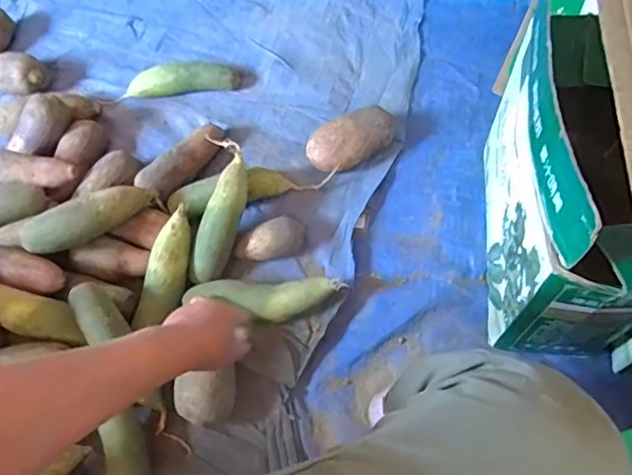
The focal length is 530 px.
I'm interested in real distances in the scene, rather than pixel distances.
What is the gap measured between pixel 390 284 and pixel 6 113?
700 millimetres

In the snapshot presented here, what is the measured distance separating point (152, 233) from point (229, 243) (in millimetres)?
122

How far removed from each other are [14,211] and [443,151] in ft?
2.203

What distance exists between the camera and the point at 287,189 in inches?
33.18

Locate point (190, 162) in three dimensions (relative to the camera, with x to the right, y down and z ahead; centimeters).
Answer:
(-19.9, -11.9, 84.3)

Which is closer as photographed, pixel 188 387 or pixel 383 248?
pixel 188 387

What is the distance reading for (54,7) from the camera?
1.093 m

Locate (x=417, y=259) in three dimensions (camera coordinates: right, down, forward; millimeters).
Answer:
(153, 32, 796)

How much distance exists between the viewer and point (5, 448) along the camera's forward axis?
286 millimetres

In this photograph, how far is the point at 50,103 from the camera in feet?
2.744

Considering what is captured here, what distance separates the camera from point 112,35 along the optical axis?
1035 millimetres

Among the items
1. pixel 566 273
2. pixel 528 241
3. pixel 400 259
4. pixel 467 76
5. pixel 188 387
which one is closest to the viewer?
pixel 566 273

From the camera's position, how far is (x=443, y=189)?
84.1 cm

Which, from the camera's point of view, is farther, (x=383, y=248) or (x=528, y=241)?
(x=383, y=248)

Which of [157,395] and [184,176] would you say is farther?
[184,176]

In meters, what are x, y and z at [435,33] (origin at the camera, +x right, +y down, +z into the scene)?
(0.218, -0.371, 0.968)

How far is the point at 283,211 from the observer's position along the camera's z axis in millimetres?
841

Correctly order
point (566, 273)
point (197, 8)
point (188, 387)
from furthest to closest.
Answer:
point (197, 8), point (188, 387), point (566, 273)

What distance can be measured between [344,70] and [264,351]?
51.8cm

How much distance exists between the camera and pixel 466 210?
0.819 m

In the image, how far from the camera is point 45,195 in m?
0.822

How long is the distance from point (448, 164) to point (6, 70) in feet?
2.569

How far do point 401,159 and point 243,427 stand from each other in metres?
0.478
